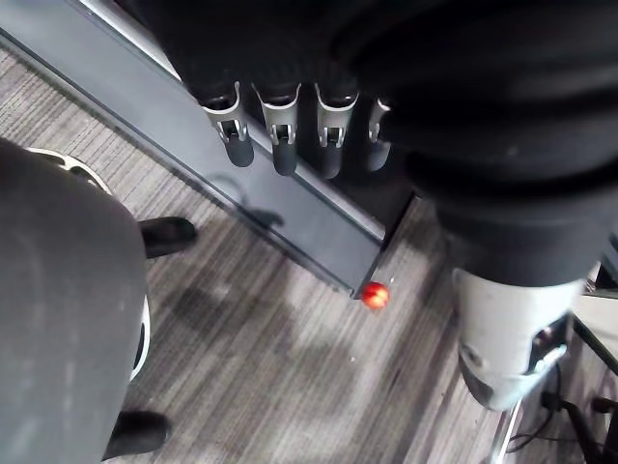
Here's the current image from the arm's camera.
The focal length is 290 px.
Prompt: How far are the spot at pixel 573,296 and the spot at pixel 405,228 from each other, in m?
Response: 0.710m

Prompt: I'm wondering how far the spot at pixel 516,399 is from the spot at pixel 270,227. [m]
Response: 0.439m

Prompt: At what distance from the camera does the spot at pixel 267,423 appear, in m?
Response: 0.621m

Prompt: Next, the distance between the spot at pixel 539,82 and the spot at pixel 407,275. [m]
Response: 0.753m

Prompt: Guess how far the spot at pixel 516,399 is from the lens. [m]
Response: 0.106m

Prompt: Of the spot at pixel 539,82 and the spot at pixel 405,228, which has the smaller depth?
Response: the spot at pixel 539,82

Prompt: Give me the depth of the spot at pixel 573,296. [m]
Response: 0.077m

